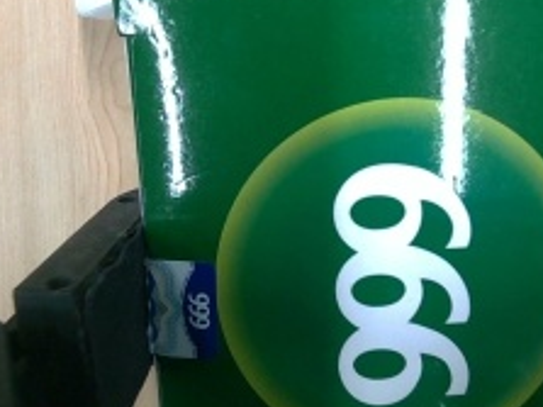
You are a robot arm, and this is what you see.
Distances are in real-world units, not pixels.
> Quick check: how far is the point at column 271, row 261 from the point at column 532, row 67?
About 0.04 meters.
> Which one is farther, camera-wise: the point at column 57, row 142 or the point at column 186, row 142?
The point at column 57, row 142.
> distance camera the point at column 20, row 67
About 0.26 meters.
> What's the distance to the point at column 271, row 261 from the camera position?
About 0.08 meters.
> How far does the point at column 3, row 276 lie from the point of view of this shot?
About 0.27 meters.
